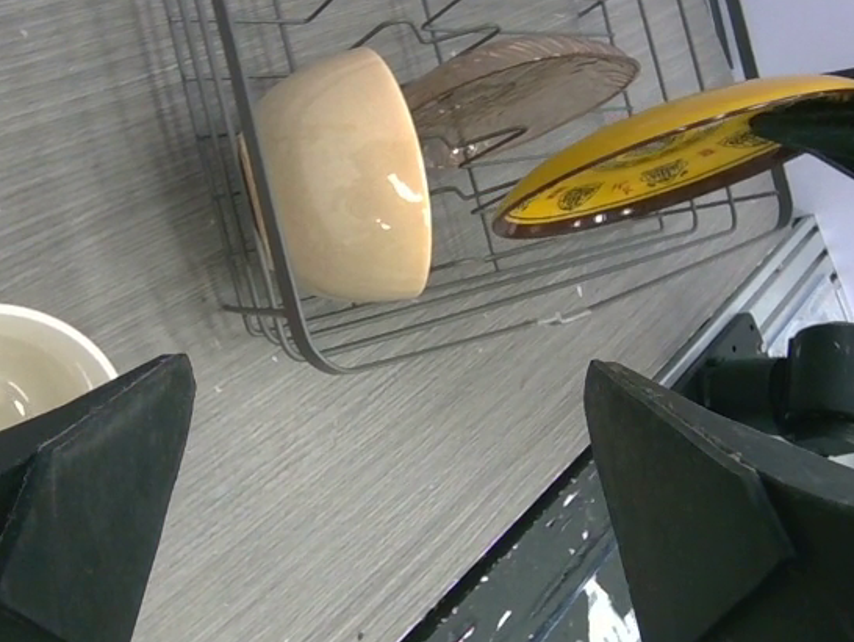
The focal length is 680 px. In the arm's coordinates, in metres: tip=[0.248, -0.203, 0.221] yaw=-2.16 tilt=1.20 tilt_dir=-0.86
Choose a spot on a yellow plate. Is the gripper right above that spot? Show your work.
Yellow plate: pixel (560, 194)
Going straight down, the gripper lands at: (142, 408)
Gap right in the image ≈ 0.132 m
Gap up in the image ≈ 0.090 m
Image right, in the arm's axes = (cos(yaw), sin(yaw)) = (cos(-2.16), sin(-2.16)) = (-0.556, -0.831)
Image up, in the arm's axes = (-sin(yaw), cos(yaw)) = (0.831, -0.556)
Move = gap right × image right + gap up × image up = 0.132 × (-0.556, -0.831) + 0.090 × (0.831, -0.556) = (0.001, -0.160) m
New position = tip + move = (0.248, -0.203) + (0.001, -0.160) = (0.249, -0.363) m
Length of the move = √(0.001² + (-0.160)²) = 0.160 m
Lined up (within 0.02 m)? 0.160 ≥ 0.02, so no
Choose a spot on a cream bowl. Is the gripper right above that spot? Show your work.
Cream bowl: pixel (340, 143)
Going straight down, the gripper lands at: (142, 408)
Gap right in the image ≈ 0.035 m
Gap up in the image ≈ 0.095 m
Image right, in the arm's axes = (cos(yaw), sin(yaw)) = (cos(-2.16), sin(-2.16)) = (-0.556, -0.831)
Image up, in the arm's axes = (-sin(yaw), cos(yaw)) = (0.831, -0.556)
Move = gap right × image right + gap up × image up = 0.035 × (-0.556, -0.831) + 0.095 × (0.831, -0.556) = (0.059, -0.082) m
New position = tip + move = (0.248, -0.203) + (0.059, -0.082) = (0.307, -0.285) m
Length of the move = √(0.059² + (-0.082)²) = 0.101 m
Lined up (within 0.02 m)? 0.101 ≥ 0.02, so no
